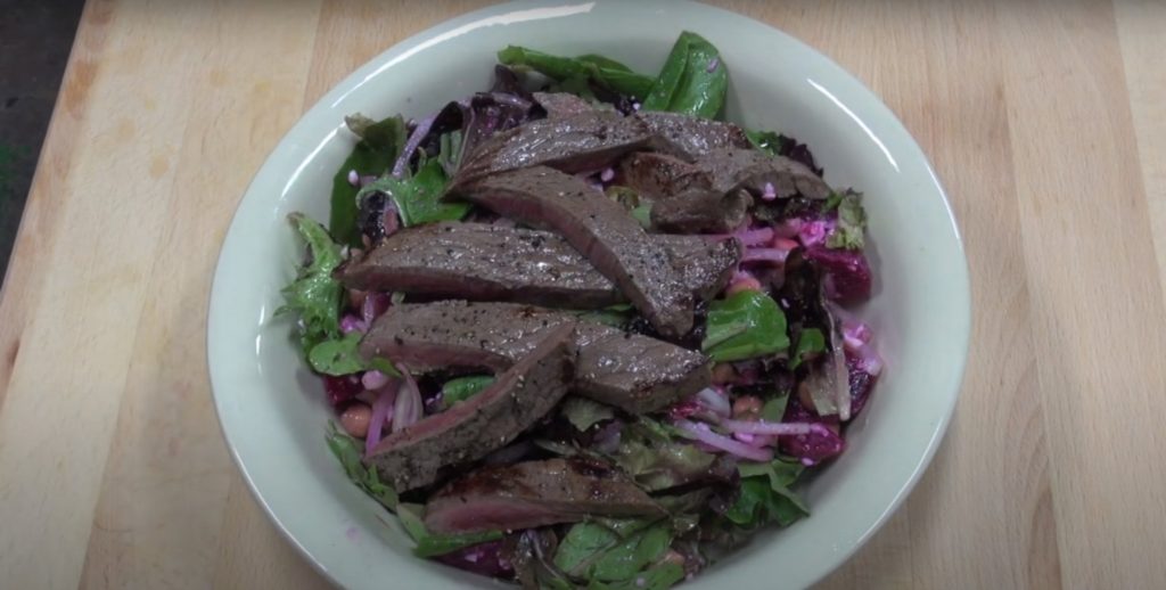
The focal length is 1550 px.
- how far away is the lettuce leaf at [314, 287] from the camera in this shot
A) 34.2 inches B) 20.8 inches
- B) 20.8 inches
- Measure the sliced red onion at [772, 428] to the lettuce leaf at [314, 287], straight line.
A) 11.3 inches B) 6.4 inches C) 35.2 inches D) 19.9 inches
- B) 6.4 inches
- From the viewpoint of this shot, is point [1100, 295] under 57 inches away?
A) No B) Yes
- B) Yes
- In this picture, how far from the camera is the sliced red onion at [772, 428]?
A) 34.5 inches B) 20.1 inches C) 6.8 inches D) 11.7 inches
- B) 20.1 inches
- In the actual world, the medium rare beef at [518, 264] is how far from point [1100, 295]?
A) 3.6 inches B) 2.3 inches C) 5.7 inches D) 9.0 inches
- D) 9.0 inches
